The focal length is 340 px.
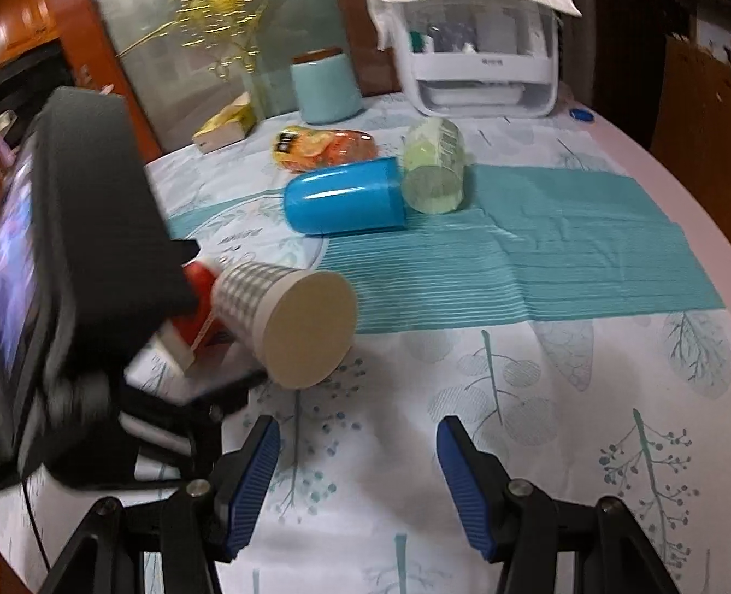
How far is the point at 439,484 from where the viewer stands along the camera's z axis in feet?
0.518

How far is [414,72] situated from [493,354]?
429 mm

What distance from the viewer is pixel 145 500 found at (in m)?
0.165

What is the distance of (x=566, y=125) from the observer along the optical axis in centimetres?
43.6

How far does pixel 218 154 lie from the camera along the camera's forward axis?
1.808 ft

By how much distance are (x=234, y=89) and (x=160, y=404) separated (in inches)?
30.05

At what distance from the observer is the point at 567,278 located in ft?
0.768

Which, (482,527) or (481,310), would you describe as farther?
(481,310)

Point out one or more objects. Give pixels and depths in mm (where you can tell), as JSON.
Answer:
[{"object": "white leaf-print tablecloth", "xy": [521, 451], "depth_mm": 161}, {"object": "red paper cup", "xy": [201, 303]}]

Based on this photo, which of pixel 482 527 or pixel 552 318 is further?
pixel 552 318

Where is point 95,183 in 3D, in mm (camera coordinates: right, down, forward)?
(-67, -31, 60)

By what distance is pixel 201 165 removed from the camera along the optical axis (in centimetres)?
53.6

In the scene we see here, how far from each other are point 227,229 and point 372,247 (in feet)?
0.589

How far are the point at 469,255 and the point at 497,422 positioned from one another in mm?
140

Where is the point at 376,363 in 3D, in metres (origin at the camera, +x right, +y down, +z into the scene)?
(0.007, 0.043, 0.215)

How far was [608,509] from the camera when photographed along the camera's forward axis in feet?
0.187

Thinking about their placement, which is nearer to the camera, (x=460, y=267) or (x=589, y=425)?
(x=589, y=425)

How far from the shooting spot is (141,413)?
0.110 metres
